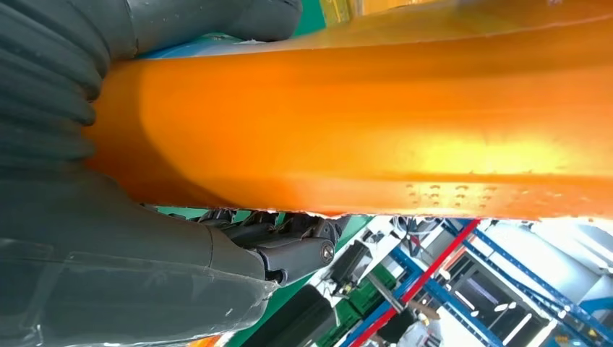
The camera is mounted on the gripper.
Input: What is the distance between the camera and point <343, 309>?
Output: Depth: 257.7 cm.
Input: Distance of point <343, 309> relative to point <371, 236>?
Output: Around 189.3 cm.
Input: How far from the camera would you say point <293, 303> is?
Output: 81.6 cm from the camera.
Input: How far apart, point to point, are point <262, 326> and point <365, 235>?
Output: It's about 37.8 cm.
